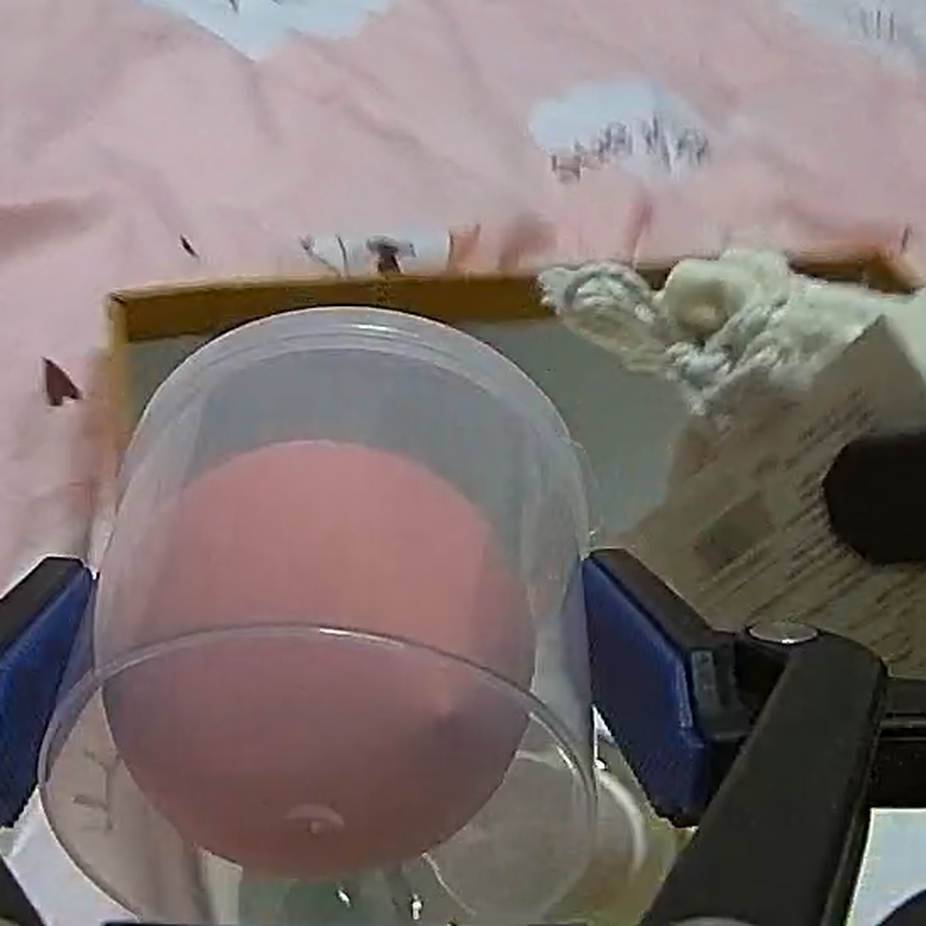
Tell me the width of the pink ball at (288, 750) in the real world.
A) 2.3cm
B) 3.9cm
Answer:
B
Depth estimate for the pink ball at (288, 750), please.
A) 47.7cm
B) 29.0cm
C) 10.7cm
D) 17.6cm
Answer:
C
